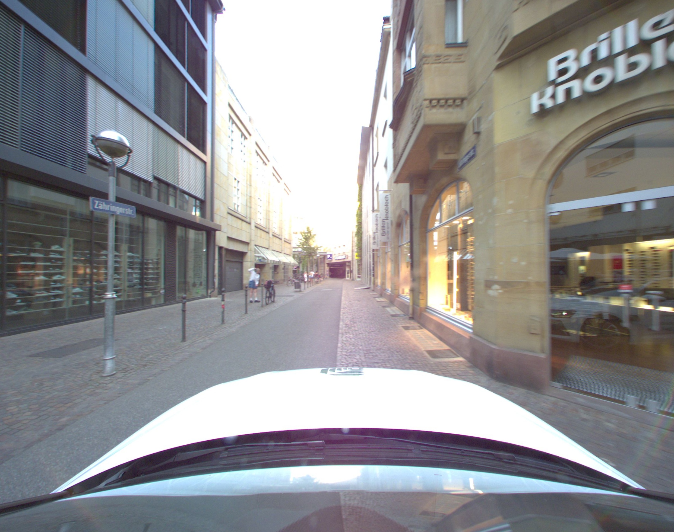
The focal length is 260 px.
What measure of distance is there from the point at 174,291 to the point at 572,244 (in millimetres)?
17778

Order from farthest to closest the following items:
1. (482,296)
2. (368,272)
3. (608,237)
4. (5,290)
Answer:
(368,272) > (608,237) > (5,290) > (482,296)

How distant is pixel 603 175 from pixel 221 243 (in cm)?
1698

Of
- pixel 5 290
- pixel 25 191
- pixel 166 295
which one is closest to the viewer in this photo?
pixel 5 290

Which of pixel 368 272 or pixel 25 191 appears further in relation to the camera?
pixel 368 272

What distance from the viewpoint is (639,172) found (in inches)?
172

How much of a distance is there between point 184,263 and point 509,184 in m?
16.2

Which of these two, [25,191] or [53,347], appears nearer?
[53,347]

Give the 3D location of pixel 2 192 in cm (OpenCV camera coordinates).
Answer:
(-801, -173, 636)

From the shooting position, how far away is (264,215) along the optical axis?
2615 cm

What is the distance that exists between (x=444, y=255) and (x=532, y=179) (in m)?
4.21

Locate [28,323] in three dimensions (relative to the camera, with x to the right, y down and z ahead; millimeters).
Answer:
(-9221, 1708, 7901)

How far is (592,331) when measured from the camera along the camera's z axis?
271 inches

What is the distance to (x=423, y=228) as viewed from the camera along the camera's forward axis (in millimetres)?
7379

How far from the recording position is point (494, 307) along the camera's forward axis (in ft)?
11.8

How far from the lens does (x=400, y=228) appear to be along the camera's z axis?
11077 mm

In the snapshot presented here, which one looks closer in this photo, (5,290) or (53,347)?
(53,347)

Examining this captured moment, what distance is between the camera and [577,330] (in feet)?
24.2

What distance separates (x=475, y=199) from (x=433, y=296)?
3.83 metres

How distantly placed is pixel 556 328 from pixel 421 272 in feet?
13.2

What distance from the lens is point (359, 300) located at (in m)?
13.5

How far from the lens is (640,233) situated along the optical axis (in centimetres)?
700

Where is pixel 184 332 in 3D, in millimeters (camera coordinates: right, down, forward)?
(-3942, 1716, 6836)
